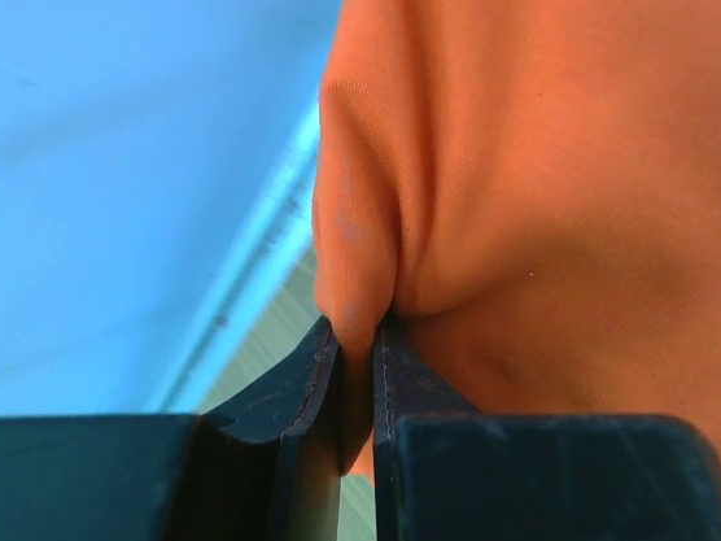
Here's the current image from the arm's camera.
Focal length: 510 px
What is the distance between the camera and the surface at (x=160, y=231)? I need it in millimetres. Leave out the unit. 215
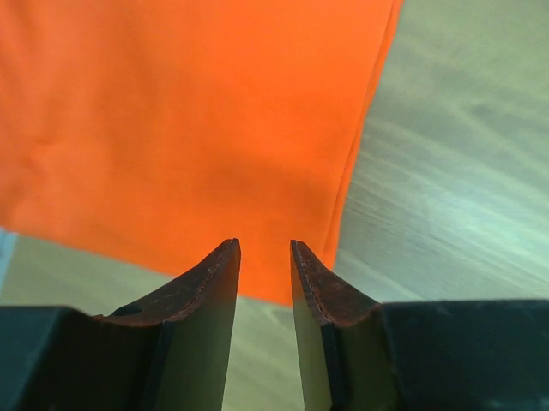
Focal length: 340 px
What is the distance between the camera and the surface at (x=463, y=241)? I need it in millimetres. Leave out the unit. 191
